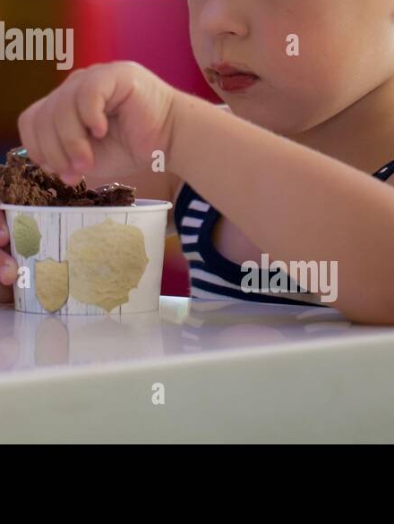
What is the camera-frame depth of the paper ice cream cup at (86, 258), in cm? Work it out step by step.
Edges: (11, 253), (164, 253)
Physical span across the view: about 7.6 cm
Span in the image = 164 - 11 = 153 px
Focal length: about 3040 px
Distance from the camera = focal length * physical span / span in the image = 3040 * 7.6 / 153 = 151.0 cm
